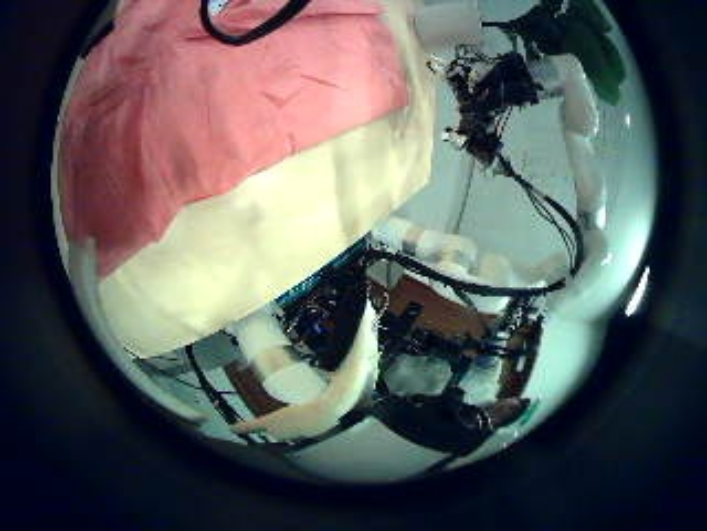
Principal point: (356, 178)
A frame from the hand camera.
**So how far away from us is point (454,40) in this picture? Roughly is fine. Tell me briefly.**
Roughly 365 mm.

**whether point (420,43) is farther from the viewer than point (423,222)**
nope

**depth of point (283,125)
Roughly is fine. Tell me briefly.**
Looks like 197 mm.

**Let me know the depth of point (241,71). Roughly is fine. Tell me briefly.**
It's 138 mm away.

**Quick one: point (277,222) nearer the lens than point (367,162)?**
yep

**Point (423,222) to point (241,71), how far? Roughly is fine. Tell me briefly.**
About 1517 mm, straight-line.

